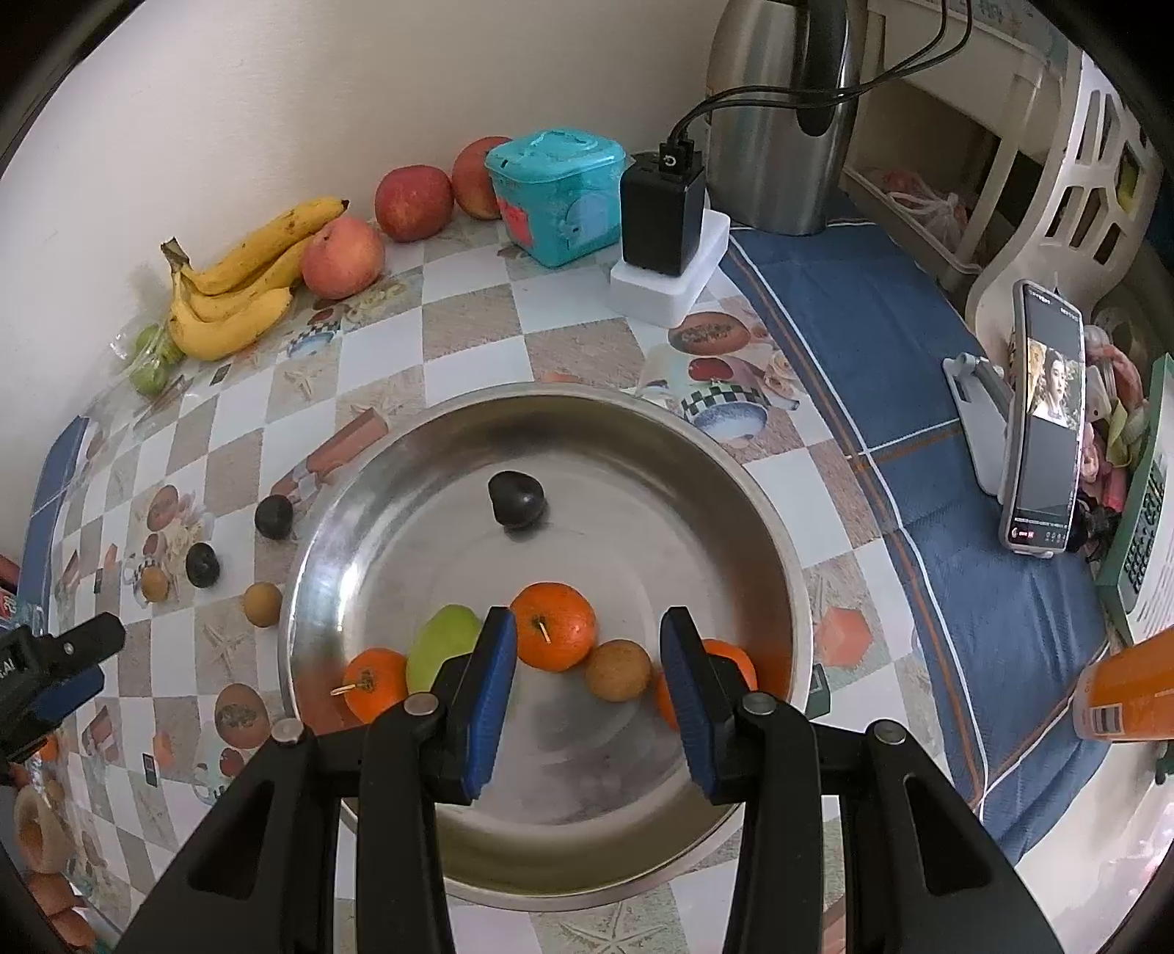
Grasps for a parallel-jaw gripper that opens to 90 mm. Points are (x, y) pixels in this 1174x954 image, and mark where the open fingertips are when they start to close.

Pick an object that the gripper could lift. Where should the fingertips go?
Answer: [[260, 555], [297, 484]]

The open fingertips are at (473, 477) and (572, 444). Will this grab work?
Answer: No

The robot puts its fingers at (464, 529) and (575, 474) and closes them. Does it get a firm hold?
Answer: Yes

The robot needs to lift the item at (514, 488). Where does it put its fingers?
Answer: [[478, 527], [564, 482]]

